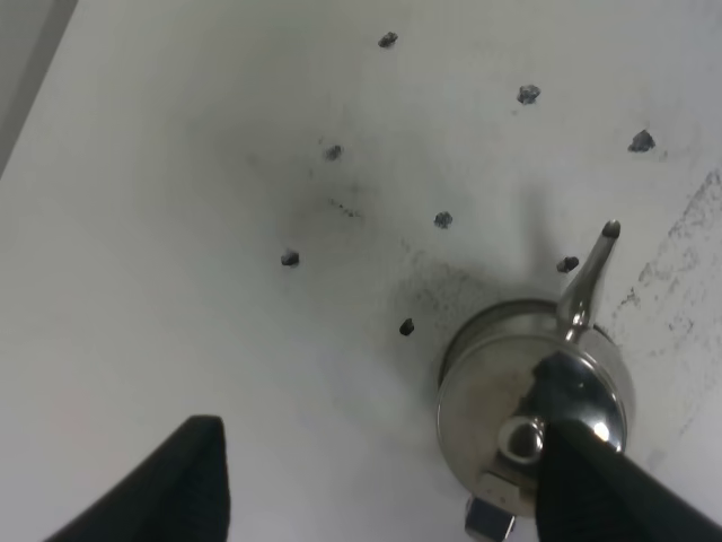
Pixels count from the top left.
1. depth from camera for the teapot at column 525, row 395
10.3 in
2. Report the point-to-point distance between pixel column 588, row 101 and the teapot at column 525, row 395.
6.8 in
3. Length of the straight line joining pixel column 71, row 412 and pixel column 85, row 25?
9.7 in
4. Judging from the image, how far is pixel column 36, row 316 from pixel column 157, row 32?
7.8 in
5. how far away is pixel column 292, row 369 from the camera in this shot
15.8 in
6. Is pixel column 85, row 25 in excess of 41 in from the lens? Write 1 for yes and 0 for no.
0
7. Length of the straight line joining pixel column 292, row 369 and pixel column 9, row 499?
9.0 in
